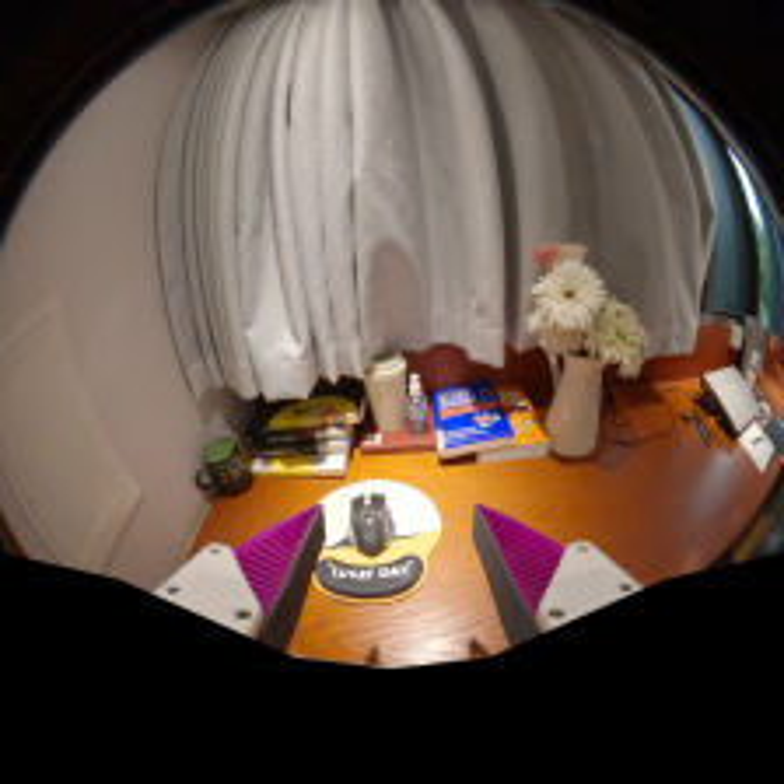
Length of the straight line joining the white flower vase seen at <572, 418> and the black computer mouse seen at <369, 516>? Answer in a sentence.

I get 40.6 centimeters.

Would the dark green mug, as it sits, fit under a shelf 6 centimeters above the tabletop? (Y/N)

N

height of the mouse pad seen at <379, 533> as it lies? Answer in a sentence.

It's 4.2 centimeters tall.

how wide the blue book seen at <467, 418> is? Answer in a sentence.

It measures about 15.4 centimeters.

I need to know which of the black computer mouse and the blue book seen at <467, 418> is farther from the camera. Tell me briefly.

The blue book, by depth.

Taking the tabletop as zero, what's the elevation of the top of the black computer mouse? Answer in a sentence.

It reaches 4.3 centimeters.

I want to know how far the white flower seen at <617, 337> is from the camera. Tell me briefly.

Approximately 37.4 centimeters.

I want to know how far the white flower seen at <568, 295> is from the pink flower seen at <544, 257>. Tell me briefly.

Just about 8.1 centimeters.

